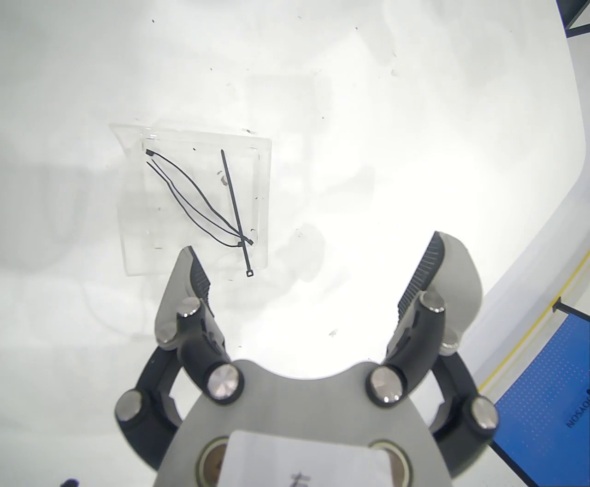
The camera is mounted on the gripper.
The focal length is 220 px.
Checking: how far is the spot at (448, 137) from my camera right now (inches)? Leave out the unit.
9.0
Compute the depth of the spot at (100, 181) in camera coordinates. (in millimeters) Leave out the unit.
145
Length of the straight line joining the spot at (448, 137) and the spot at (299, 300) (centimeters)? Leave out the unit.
23.6
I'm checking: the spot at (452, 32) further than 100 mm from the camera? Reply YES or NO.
YES.
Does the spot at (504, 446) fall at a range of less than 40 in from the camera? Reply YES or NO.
NO.
